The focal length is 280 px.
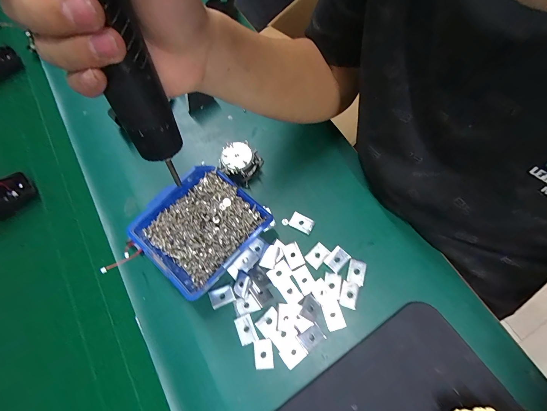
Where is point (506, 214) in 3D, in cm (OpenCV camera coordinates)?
(17.9, 0.7, 21.7)

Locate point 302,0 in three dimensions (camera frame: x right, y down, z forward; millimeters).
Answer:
(72, -511, 690)

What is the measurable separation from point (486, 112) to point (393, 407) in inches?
11.11

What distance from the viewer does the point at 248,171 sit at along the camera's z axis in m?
0.375

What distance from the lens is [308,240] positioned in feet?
1.132

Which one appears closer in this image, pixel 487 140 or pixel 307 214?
pixel 487 140

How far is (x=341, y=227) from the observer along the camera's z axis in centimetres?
34.9

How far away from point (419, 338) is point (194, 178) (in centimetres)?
30.9

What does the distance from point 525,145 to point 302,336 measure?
0.839 feet

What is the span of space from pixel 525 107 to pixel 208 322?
33.6 centimetres

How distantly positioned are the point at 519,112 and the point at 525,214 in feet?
0.244

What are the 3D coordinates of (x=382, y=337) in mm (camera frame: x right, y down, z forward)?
(118, 144, 306)

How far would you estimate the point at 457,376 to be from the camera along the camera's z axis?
11.21 inches

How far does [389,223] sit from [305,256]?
11.6 cm

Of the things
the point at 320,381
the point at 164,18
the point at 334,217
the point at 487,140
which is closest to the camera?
the point at 164,18

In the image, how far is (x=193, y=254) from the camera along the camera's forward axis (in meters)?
0.315

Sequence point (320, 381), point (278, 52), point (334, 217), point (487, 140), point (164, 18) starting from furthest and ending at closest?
point (334, 217) → point (320, 381) → point (278, 52) → point (487, 140) → point (164, 18)

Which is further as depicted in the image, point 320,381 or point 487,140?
point 320,381

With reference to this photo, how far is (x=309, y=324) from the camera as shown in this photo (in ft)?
1.006

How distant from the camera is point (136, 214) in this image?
0.366 metres

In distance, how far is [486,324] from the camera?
308 millimetres

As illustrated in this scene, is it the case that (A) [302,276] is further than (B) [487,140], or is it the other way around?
(A) [302,276]

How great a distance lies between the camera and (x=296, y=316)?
31.1 cm
